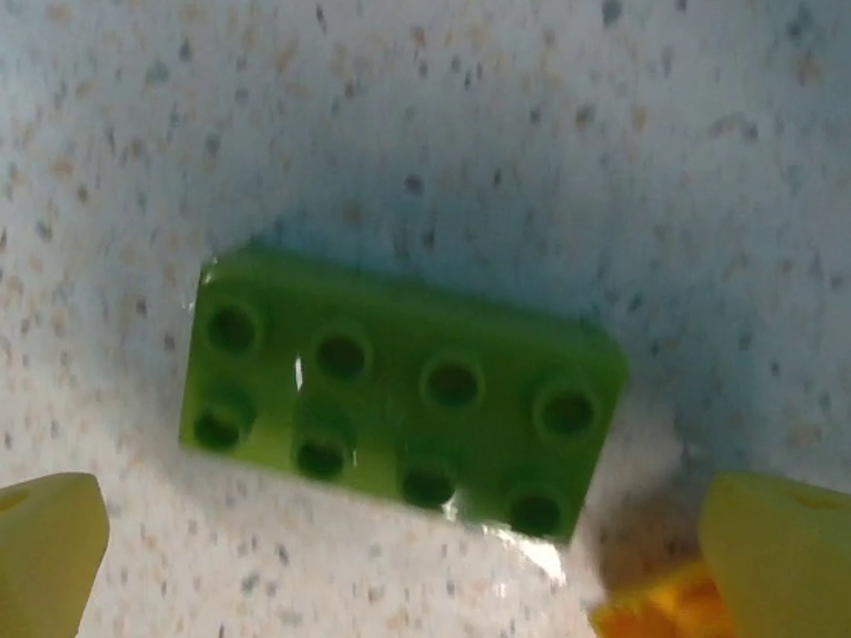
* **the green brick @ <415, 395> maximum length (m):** 0.062
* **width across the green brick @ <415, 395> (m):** 0.033
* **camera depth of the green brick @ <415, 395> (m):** 0.088
